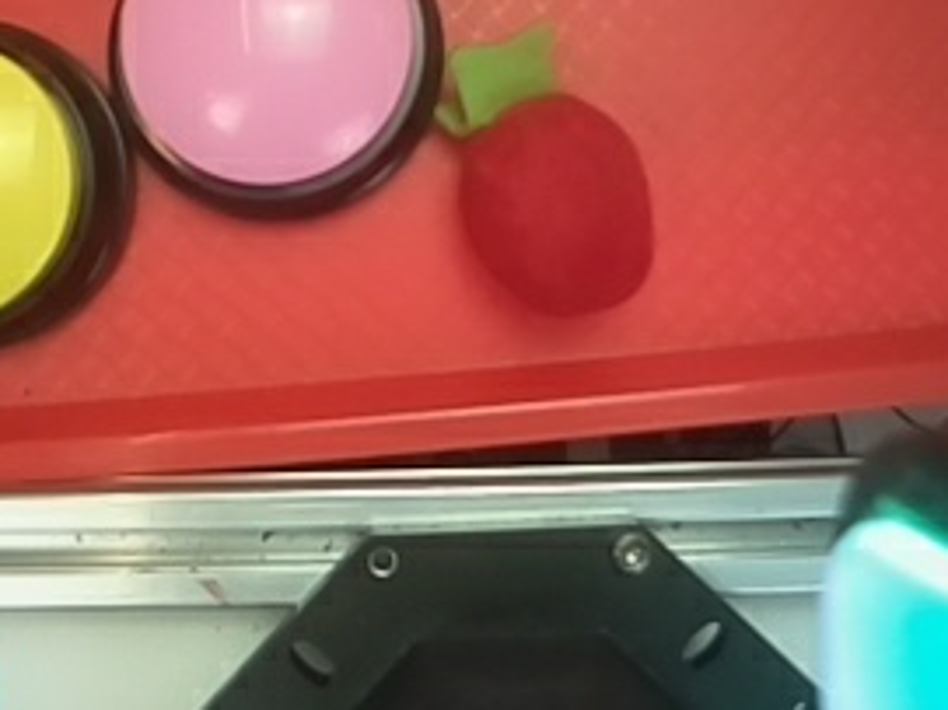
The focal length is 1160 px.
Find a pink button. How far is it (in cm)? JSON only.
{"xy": [274, 47], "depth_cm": 27.5}
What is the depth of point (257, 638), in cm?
28.7
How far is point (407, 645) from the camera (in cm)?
26.4
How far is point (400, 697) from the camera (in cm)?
24.5
